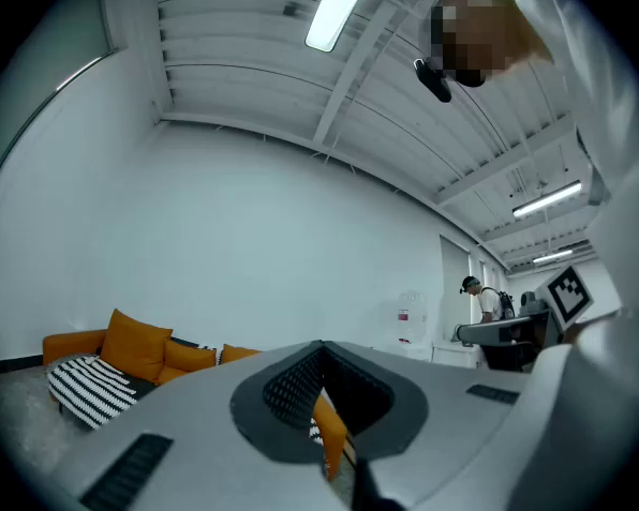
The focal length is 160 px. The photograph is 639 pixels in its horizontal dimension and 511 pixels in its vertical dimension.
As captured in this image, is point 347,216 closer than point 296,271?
No

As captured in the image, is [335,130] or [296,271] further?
[335,130]

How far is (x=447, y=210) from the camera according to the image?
235.6 centimetres

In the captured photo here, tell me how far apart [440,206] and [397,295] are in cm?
175.4

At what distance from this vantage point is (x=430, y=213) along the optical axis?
7.915ft

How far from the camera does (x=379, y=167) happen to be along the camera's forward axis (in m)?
1.910

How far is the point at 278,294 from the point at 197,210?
3.323 feet

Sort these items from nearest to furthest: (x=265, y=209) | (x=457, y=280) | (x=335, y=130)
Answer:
(x=265, y=209) < (x=335, y=130) < (x=457, y=280)

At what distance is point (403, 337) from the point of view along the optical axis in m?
1.289

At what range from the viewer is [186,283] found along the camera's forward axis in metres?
1.019

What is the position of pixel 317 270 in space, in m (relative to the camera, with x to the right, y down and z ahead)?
(-0.015, 0.134, 1.429)

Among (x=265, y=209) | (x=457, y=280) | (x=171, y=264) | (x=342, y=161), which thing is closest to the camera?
(x=171, y=264)

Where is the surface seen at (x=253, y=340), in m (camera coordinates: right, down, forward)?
(-0.499, 0.637, 1.086)

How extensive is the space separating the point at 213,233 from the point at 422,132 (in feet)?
8.156

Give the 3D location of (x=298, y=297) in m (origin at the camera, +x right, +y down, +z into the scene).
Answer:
(-0.173, 0.346, 1.302)

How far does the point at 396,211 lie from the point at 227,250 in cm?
205.7

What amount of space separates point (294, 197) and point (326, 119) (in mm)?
879

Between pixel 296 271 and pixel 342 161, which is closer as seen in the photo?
pixel 296 271

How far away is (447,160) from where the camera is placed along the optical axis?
165.2 cm

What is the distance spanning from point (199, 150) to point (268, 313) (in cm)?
182.8

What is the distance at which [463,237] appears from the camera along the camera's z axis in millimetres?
2742

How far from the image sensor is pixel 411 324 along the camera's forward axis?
1289 millimetres

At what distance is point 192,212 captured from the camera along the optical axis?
1169 millimetres
